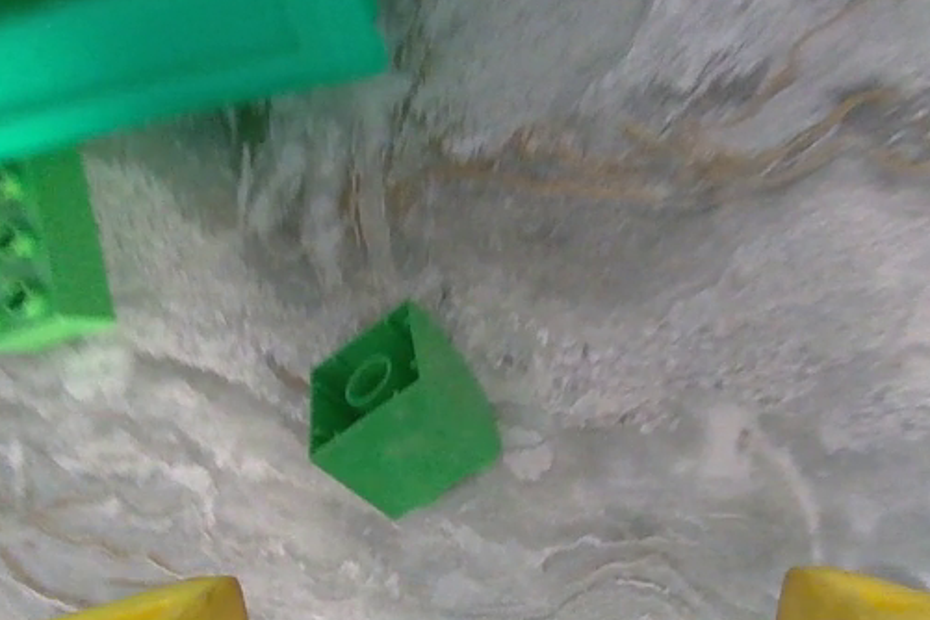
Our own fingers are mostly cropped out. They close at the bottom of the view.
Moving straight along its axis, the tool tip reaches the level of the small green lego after 2 in.
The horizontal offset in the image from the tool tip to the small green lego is 1 in to the left.
